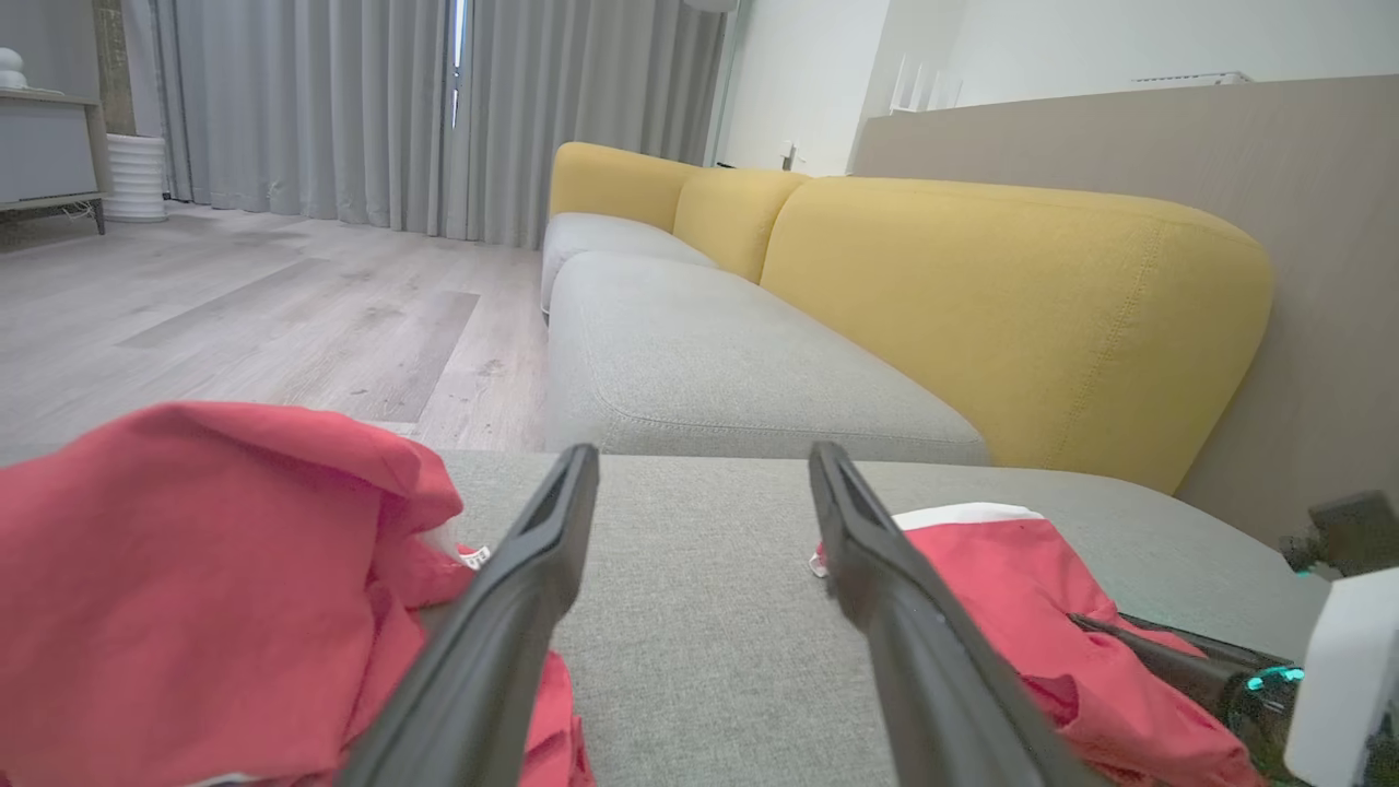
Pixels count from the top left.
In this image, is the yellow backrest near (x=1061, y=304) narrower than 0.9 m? yes
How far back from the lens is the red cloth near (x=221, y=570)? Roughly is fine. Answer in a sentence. The distance from the camera to the red cloth near (x=221, y=570) comes out to 0.13 m.
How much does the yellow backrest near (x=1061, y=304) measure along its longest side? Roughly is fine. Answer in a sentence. In real life, the yellow backrest near (x=1061, y=304) is about 1.10 m long.
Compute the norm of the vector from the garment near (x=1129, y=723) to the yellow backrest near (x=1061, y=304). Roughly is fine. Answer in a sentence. The straight-line distance between the garment near (x=1129, y=723) and the yellow backrest near (x=1061, y=304) is 0.66 m.
